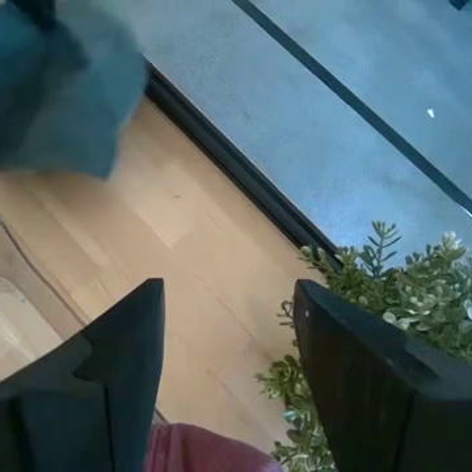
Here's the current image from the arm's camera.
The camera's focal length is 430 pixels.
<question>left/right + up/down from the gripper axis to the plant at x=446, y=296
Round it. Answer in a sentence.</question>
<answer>To line the gripper up with the plant at x=446, y=296 in its own frame, it should move 11 cm right and 4 cm down.</answer>
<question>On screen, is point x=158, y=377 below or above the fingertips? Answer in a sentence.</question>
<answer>In the frame, point x=158, y=377 is below the fingertips.</answer>
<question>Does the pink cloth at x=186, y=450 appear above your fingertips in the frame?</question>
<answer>No.</answer>
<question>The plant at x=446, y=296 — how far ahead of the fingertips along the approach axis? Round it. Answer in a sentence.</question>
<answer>Moving straight along its axis, the tool tip reaches the level of the plant at x=446, y=296 after 8 cm.</answer>
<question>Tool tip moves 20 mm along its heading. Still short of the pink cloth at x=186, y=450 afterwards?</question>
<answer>Yes.</answer>
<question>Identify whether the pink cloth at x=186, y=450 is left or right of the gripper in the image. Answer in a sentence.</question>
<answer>Relative to the end effector, the pink cloth at x=186, y=450 falls on the left.</answer>
